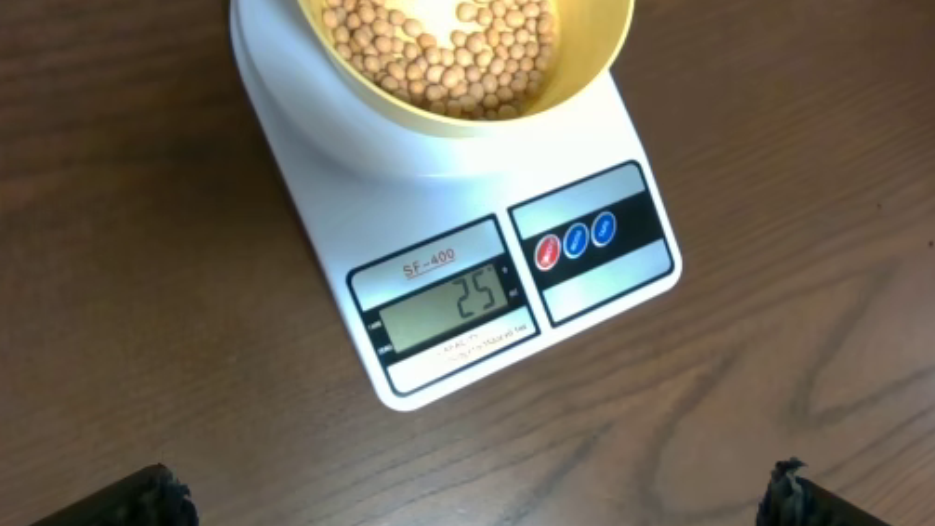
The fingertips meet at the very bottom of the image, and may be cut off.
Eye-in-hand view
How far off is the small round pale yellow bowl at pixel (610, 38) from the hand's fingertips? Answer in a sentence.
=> The distance separating the small round pale yellow bowl at pixel (610, 38) from the fingertips is 17.7 cm.
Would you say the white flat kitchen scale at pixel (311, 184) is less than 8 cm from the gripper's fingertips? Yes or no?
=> no
